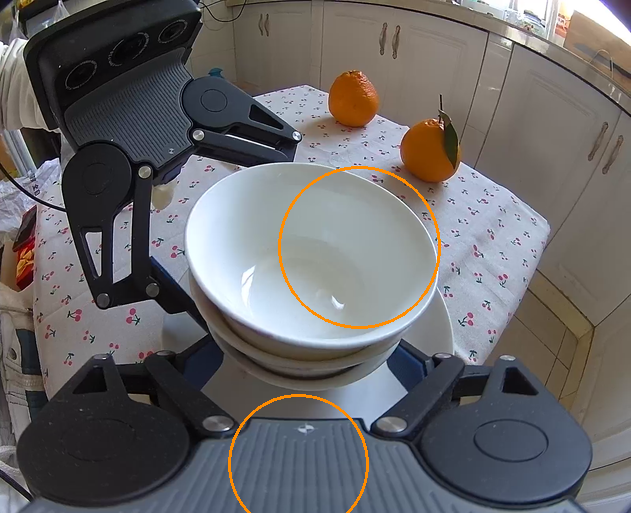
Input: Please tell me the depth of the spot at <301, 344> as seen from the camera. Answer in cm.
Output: Approx. 7.8 cm.
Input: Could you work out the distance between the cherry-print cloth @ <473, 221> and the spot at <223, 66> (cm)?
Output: Approx. 196.1 cm.
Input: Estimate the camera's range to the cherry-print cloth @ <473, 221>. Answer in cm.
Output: Approx. 30.2 cm.
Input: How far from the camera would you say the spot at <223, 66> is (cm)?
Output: Approx. 156.6 cm.
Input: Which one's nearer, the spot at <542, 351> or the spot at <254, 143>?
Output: The spot at <254, 143>.
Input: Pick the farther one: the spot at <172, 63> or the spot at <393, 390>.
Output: The spot at <393, 390>.
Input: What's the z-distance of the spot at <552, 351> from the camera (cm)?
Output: Approx. 72.9 cm.
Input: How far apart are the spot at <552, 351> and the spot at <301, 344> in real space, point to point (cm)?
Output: Approx. 111.7 cm.
